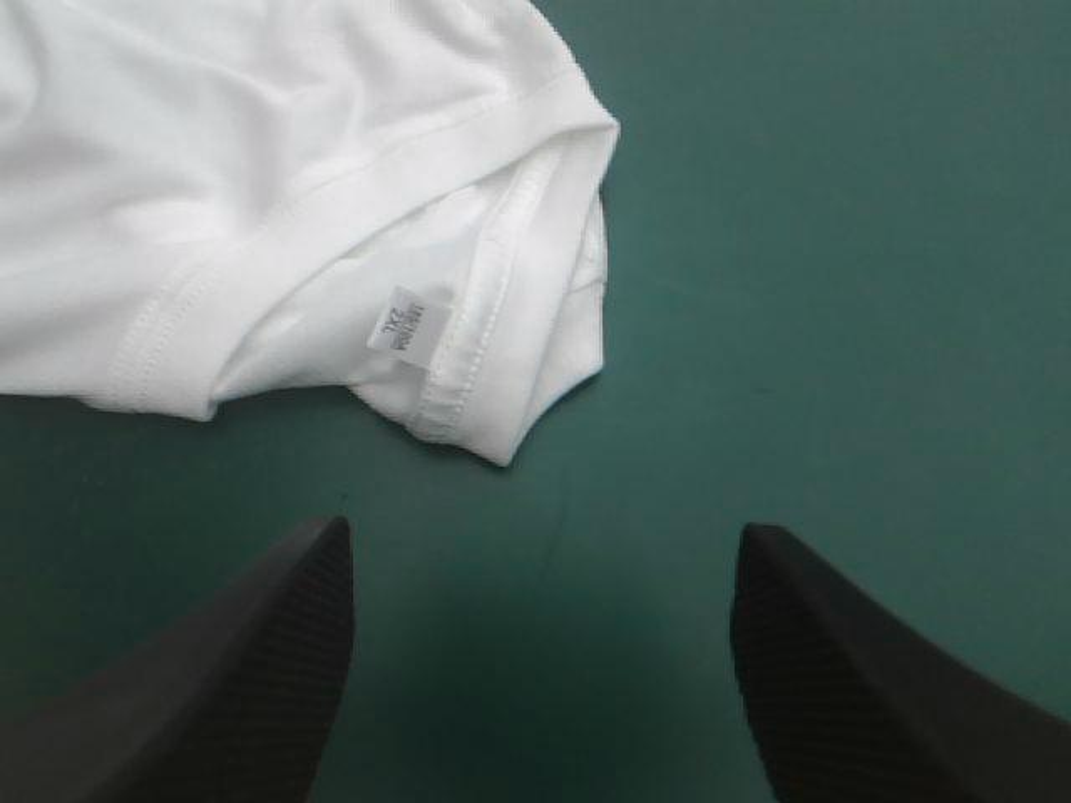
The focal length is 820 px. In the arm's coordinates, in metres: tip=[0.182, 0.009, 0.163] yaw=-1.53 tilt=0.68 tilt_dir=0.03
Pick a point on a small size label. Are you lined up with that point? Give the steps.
Small size label: at (390, 322)
Going straight down, the gripper lands at: (532, 602)
Gap right in the picture ≈ -0.034 m
Gap up in the picture ≈ 0.058 m
Picture right, in the arm's axes = (cos(yaw), sin(yaw)) = (cos(-1.53), sin(-1.53)) = (0.041, -0.999)
Picture up, in the arm's axes = (-sin(yaw), cos(yaw)) = (0.999, 0.041)
Move = gap right × picture right + gap up × picture up = -0.034 × (0.041, -0.999) + 0.058 × (0.999, 0.041) = (0.057, 0.036) m
New position = tip + move = (0.182, 0.009) + (0.057, 0.036) = (0.239, 0.045) m
Distance to move = √(0.057² + 0.036²) = 0.067 m
Lined up (within 0.02 m)? 0.067 ≥ 0.02, so no
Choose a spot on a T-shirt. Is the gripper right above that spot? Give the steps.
T-shirt: at (251, 166)
Going straight down, the gripper lands at: (532, 602)
Gap right in the picture ≈ -0.079 m
Gap up in the picture ≈ 0.114 m
Picture right, in the arm's axes = (cos(yaw), sin(yaw)) = (cos(-1.53), sin(-1.53)) = (0.041, -0.999)
Picture up, in the arm's axes = (-sin(yaw), cos(yaw)) = (0.999, 0.041)
Move = gap right × picture right + gap up × picture up = -0.079 × (0.041, -0.999) + 0.114 × (0.999, 0.041) = (0.111, 0.084) m
New position = tip + move = (0.182, 0.009) + (0.111, 0.084) = (0.293, 0.093) m
Distance to move = √(0.111² + 0.084²) = 0.139 m
Lined up (within 0.02 m)? 0.139 ≥ 0.02, so no
